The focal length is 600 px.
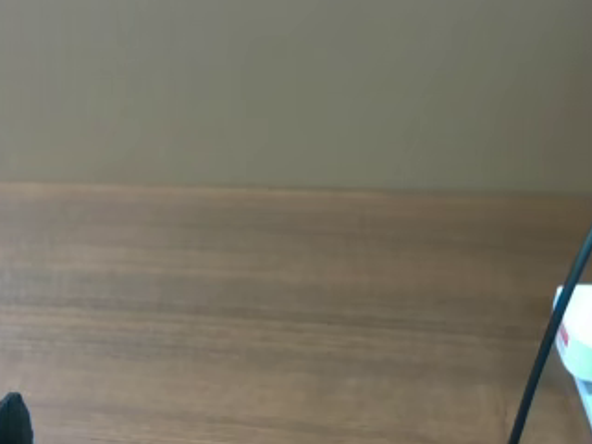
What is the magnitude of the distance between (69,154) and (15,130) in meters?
0.063

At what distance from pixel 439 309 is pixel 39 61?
0.474 meters

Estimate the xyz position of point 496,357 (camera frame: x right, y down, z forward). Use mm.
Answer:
(132, 89, 388)

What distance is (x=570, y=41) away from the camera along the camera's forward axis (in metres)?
0.546

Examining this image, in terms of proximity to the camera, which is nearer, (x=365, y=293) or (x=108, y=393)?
(x=108, y=393)

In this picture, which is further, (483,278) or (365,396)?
(483,278)

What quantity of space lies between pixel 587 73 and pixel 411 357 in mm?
348

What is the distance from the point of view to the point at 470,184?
62.2cm

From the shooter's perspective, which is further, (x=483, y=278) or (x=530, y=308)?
(x=483, y=278)

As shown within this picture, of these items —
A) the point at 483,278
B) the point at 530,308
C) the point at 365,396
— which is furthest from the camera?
the point at 483,278

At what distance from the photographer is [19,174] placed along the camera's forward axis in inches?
27.16

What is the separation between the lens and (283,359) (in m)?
0.396

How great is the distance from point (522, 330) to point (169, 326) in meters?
0.250

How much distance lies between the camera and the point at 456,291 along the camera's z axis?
0.460 m

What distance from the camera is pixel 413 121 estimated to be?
601 mm

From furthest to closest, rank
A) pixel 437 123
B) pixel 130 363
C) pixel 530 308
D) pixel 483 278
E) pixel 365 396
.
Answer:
pixel 437 123 > pixel 483 278 > pixel 530 308 > pixel 130 363 > pixel 365 396

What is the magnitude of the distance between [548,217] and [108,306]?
1.323ft

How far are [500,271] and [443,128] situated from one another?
17.9 cm

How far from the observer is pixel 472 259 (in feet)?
1.648

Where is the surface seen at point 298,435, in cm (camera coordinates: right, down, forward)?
(0.2, 11.9, 33.7)

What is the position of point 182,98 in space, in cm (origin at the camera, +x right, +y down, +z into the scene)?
(-11.6, -12.7, 62.3)

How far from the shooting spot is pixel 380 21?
1.843ft

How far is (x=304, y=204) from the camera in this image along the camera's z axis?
23.96 inches
